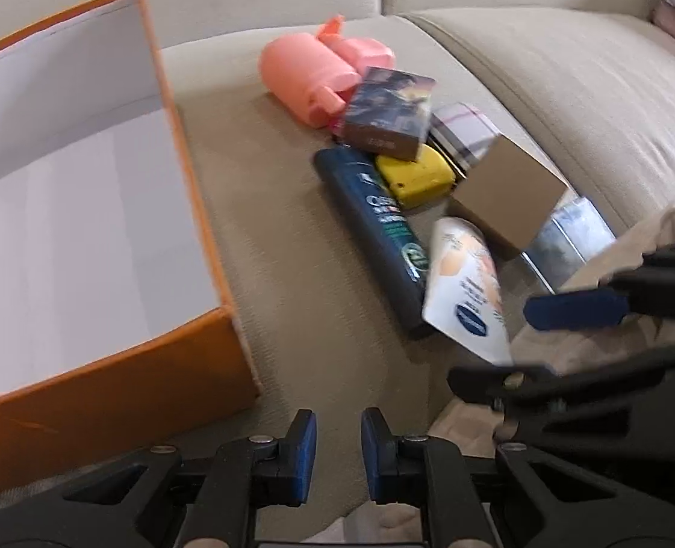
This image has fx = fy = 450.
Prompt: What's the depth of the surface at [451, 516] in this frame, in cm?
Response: The camera is 6.6 centimeters from the surface at [451, 516].

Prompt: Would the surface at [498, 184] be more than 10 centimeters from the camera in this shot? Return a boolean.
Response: true

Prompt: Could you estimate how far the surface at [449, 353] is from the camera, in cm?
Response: I'd say 23.9 centimeters.

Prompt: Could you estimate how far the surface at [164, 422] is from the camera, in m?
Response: 0.189 meters from the camera.

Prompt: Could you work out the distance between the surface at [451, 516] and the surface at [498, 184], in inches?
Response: About 9.2 inches, straight-line.

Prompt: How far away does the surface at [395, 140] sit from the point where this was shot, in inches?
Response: It's about 11.2 inches away.

